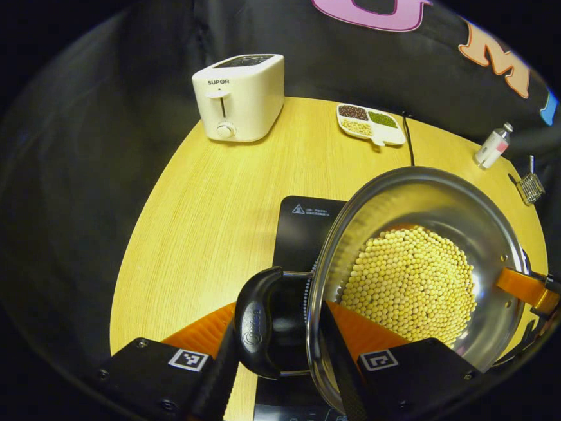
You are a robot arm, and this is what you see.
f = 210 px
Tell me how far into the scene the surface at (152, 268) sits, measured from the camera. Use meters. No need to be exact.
Approx. 0.24 metres
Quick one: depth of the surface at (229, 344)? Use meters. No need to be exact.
Approx. 0.09 metres
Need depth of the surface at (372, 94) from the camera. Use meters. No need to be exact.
Approx. 0.44 metres
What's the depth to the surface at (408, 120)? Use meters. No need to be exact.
Approx. 0.46 metres
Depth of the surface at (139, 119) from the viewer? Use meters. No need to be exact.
Approx. 0.27 metres
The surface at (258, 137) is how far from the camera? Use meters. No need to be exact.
Approx. 0.35 metres
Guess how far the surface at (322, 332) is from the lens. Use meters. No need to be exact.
Approx. 0.10 metres
